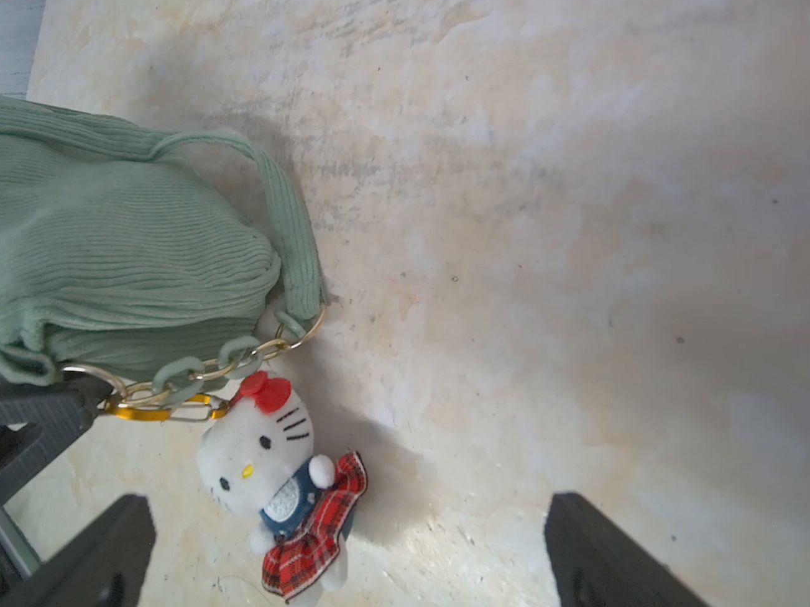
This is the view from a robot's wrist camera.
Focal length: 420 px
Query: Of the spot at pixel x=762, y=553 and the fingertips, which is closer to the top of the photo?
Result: the fingertips
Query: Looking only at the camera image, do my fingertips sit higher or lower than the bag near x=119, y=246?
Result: lower
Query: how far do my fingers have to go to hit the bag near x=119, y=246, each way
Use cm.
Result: 9.9 to the left / 1.3 up / 9.8 forward
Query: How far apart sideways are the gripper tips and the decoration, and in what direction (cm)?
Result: 3.9 to the left
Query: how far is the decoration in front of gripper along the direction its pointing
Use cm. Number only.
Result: 5.9
